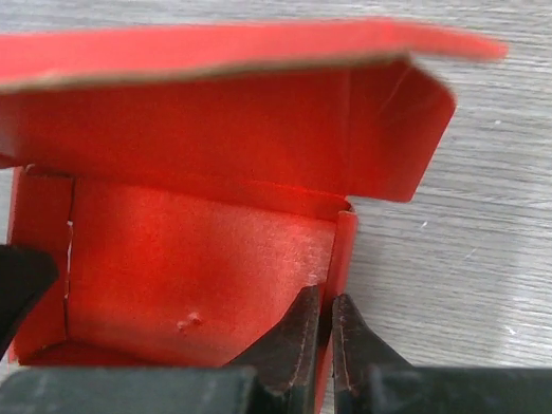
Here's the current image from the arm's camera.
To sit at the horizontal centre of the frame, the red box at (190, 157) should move right.
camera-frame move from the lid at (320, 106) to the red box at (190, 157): 44 millimetres left, 3 millimetres down and 40 millimetres forward
